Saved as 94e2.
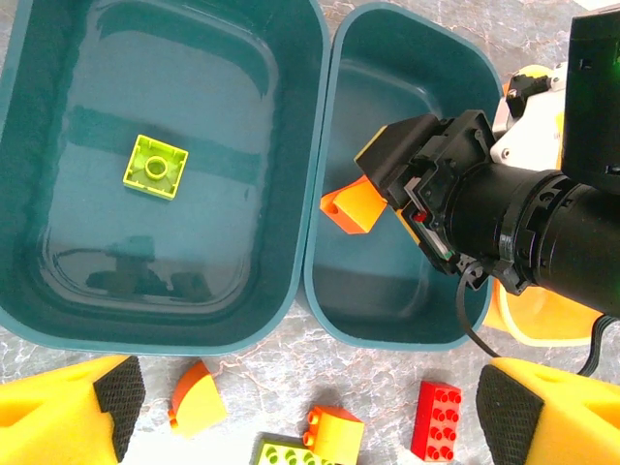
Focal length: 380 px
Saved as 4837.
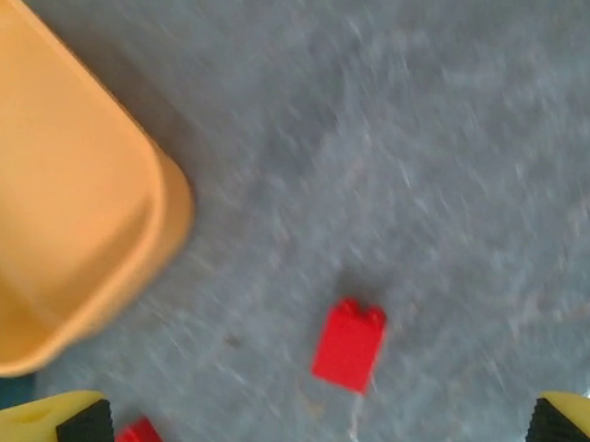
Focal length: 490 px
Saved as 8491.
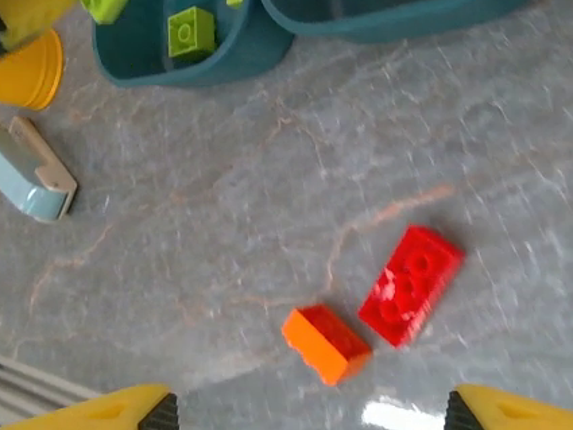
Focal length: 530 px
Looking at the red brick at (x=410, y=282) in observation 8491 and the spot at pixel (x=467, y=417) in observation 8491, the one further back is the red brick at (x=410, y=282) in observation 8491.
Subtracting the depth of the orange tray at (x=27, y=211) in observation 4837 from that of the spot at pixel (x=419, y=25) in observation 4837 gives -0.053 metres.
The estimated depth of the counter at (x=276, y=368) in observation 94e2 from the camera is 0.294 metres.
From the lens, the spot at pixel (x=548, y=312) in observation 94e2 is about 0.398 metres away.
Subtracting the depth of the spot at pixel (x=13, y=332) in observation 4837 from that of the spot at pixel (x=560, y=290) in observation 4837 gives -0.049 metres.
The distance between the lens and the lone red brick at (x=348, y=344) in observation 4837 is 0.258 metres.
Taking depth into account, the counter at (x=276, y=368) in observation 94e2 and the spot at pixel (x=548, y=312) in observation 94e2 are 0.299 metres apart.
